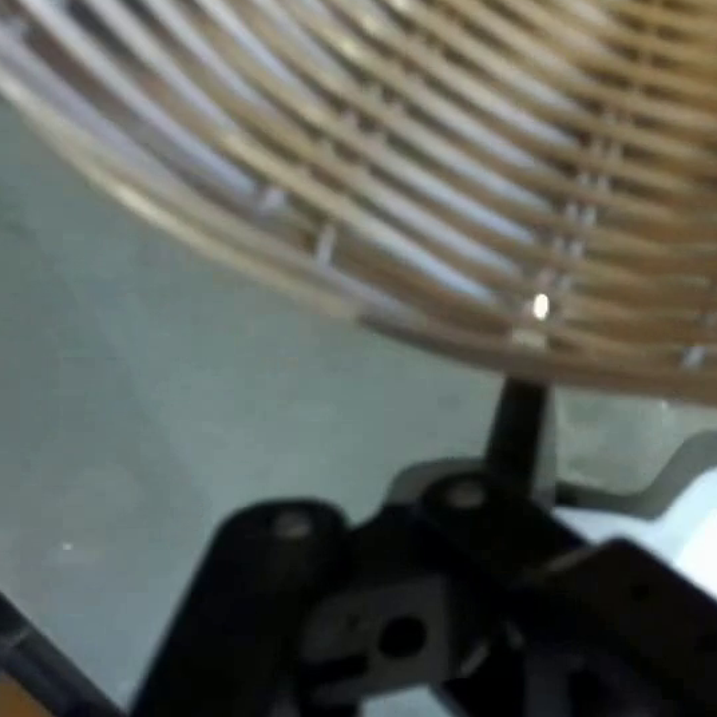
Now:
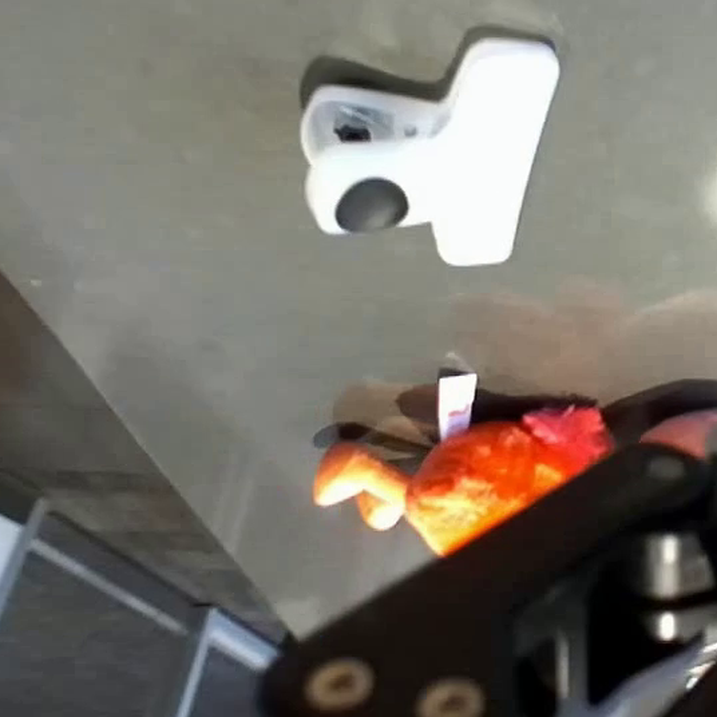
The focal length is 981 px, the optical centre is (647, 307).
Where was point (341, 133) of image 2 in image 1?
hidden
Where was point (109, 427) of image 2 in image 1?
hidden
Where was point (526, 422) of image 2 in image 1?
out of view
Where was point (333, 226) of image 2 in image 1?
out of view
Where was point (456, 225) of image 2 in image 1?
hidden
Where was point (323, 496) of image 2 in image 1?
out of view
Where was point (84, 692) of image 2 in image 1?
out of view
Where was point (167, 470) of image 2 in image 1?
out of view
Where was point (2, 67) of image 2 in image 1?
[81, 477]
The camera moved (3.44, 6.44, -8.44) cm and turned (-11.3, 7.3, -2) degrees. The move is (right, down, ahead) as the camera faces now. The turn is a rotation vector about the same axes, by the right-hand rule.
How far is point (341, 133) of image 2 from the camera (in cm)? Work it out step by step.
In image 1: hidden, so can't triangulate
Depth by eye: about 30.1 cm
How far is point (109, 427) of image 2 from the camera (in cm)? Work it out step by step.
In image 1: hidden, so can't triangulate
Depth by eye: about 242.9 cm
